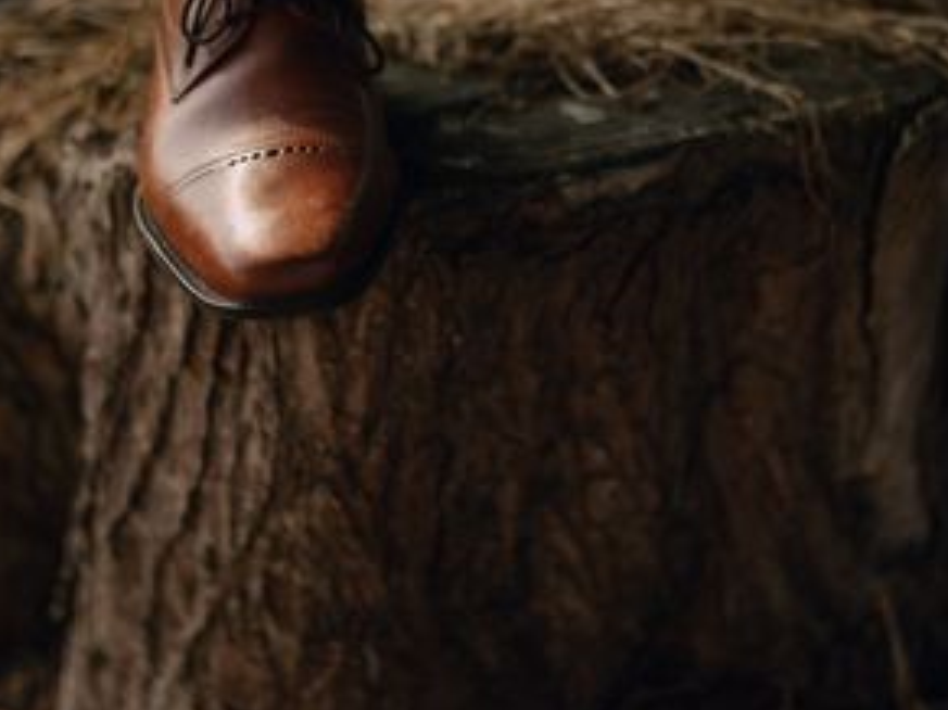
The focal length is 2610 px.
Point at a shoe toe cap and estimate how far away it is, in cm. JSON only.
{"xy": [275, 223], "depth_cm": 104.6}
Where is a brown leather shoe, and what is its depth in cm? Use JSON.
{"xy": [258, 141], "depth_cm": 108.4}
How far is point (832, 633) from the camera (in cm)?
125.8
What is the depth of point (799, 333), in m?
1.18
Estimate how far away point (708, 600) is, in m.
1.23
